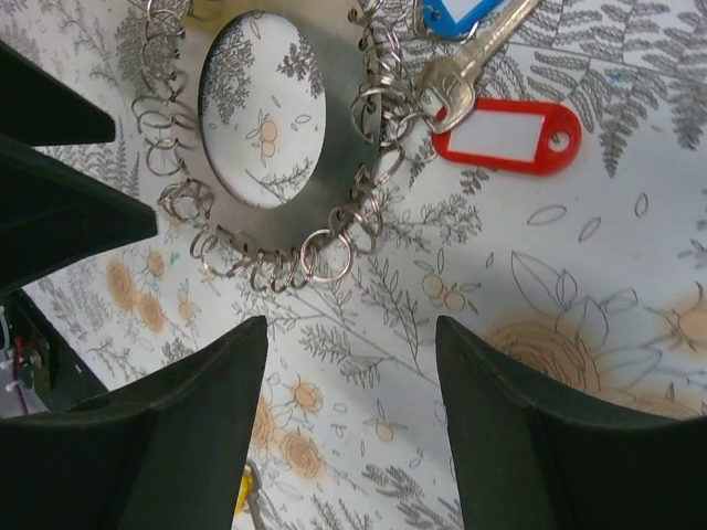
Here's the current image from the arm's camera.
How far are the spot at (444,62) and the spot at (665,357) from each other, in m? About 0.118 meters, straight-line.
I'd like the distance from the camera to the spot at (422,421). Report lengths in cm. The camera is 18.7 centimeters from the spot at (422,421).
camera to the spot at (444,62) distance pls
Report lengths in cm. The spot at (444,62) sits about 14.8 centimeters away.
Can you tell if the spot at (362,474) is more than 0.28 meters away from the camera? no
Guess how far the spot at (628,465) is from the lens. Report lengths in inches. I'd estimate 1.9 inches.
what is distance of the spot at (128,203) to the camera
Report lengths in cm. I'd say 16.3 centimeters.
